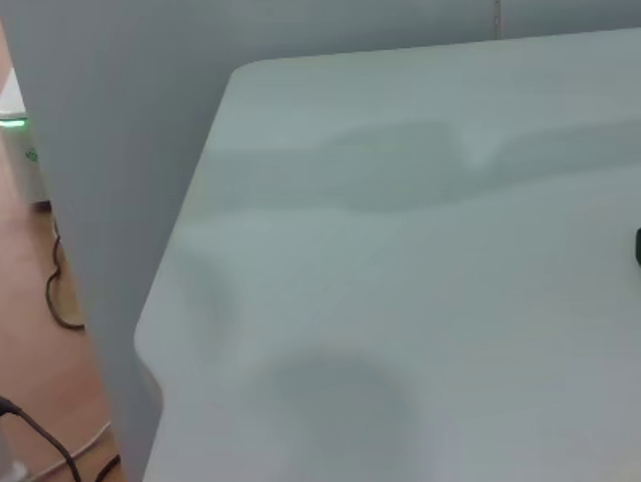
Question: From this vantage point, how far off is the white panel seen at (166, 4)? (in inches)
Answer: 29.4 inches.

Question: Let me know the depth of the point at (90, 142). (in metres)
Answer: 0.814 metres.

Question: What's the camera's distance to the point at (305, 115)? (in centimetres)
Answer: 64.5 centimetres.

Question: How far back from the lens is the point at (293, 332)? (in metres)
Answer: 0.441 metres.

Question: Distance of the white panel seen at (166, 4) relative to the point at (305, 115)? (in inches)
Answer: 7.0 inches.

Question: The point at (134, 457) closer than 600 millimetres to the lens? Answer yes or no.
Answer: No.

